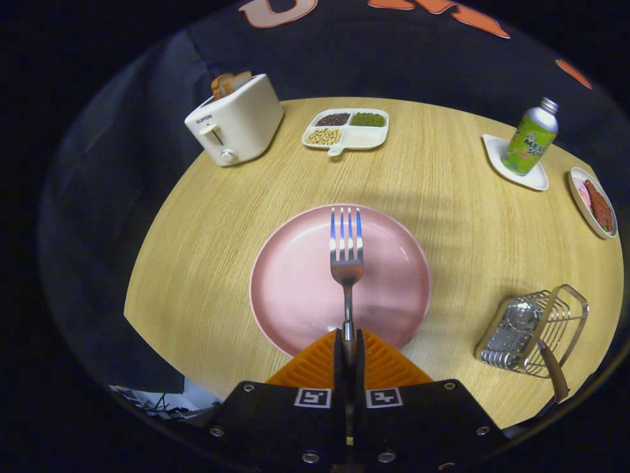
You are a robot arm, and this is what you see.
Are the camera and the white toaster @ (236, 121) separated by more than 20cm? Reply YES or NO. YES.
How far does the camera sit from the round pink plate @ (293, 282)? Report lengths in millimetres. Somewhere near 254mm.
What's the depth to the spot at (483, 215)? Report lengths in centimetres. That's 22.9cm.
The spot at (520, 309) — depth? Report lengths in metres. The depth is 0.129m.
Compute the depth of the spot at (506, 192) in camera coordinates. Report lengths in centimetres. I'd estimate 23.0cm.
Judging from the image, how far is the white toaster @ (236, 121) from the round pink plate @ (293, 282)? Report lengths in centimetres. Best guess: 31.1cm.
